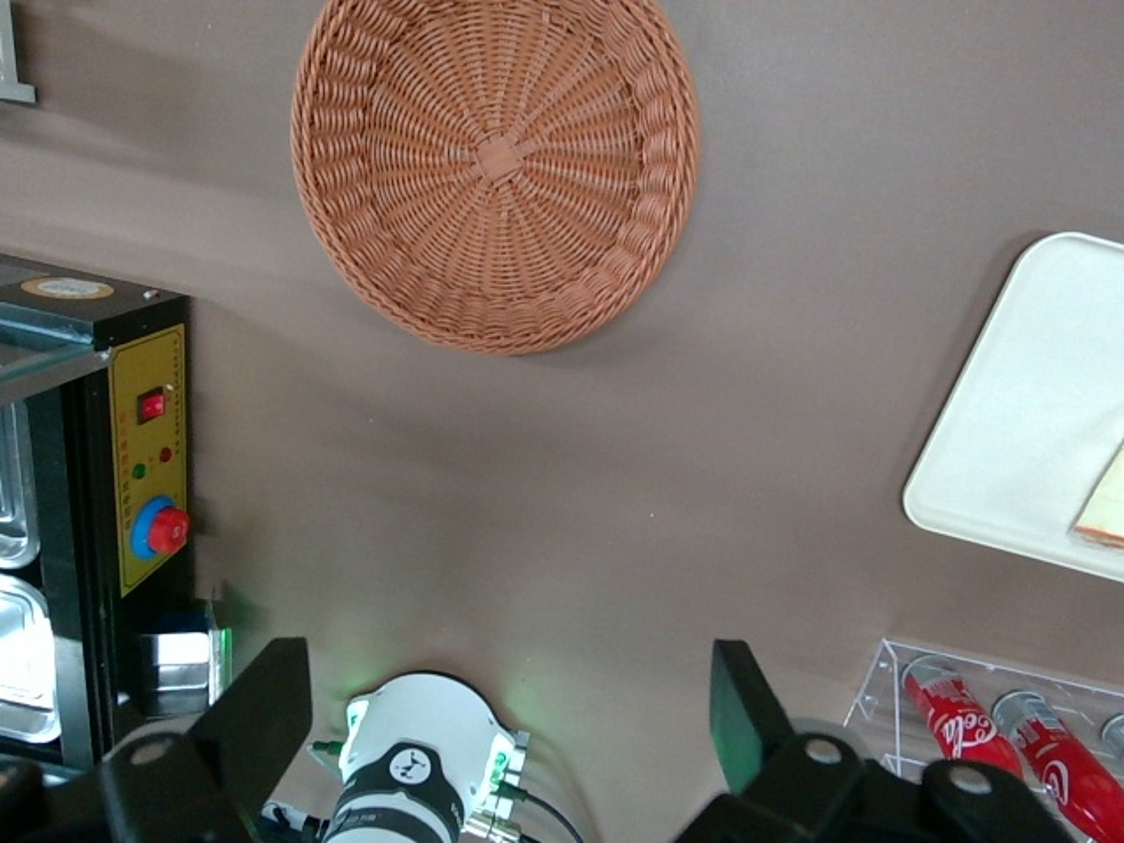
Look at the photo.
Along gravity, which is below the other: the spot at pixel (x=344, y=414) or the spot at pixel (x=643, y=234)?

spot at pixel (x=344, y=414)

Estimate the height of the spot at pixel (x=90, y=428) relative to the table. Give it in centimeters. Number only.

13.1

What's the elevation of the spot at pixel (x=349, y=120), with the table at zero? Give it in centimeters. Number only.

2.2

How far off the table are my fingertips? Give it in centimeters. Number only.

43.7

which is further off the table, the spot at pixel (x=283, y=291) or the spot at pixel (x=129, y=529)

spot at pixel (x=129, y=529)

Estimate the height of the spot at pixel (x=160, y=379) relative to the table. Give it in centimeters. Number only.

5.1

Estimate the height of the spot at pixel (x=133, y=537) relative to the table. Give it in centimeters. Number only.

9.6

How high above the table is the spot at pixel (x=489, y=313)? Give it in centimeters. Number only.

2.7

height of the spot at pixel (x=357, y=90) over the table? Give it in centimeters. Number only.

2.0

